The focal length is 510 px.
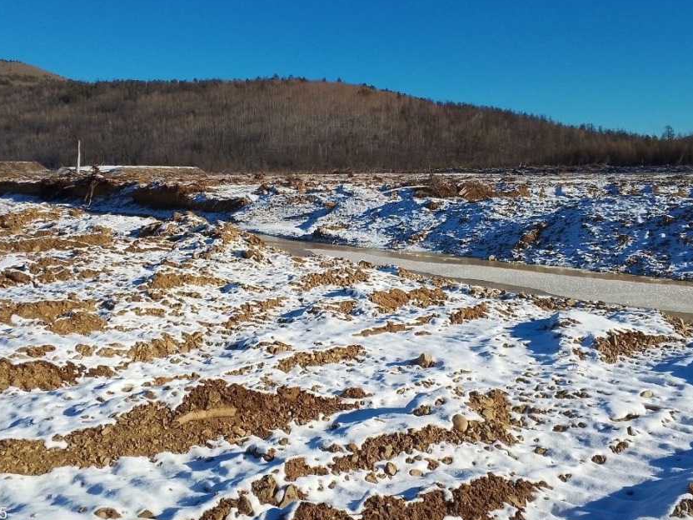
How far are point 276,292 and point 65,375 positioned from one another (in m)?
4.39

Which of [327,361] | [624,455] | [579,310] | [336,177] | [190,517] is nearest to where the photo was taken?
[190,517]

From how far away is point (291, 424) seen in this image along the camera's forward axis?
5.06m

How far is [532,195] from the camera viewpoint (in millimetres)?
23412

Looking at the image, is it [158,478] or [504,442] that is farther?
[504,442]

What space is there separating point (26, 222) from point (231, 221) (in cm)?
1357

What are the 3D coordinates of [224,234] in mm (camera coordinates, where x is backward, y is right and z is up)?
(-13321, -3213, 668)

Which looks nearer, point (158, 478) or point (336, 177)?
point (158, 478)

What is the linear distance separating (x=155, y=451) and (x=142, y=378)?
1429 millimetres

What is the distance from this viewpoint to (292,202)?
2829 cm

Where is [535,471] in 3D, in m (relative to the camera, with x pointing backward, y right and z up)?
(-4.41, 1.65, -1.84)

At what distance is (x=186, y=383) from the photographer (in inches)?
221

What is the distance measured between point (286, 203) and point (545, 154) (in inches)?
1878

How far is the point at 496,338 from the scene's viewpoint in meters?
7.87

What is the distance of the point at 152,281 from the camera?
29.7 feet

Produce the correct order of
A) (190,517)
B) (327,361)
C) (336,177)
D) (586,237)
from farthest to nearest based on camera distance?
(336,177)
(586,237)
(327,361)
(190,517)

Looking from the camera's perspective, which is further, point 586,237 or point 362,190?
point 362,190

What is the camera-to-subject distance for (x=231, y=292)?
9249mm

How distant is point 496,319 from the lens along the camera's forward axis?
8.95 meters

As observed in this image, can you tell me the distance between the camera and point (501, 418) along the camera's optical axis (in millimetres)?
5318

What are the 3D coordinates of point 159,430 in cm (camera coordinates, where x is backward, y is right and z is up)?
(-477, -176, -161)

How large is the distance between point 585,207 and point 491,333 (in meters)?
14.1

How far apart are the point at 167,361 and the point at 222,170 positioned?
2757 inches
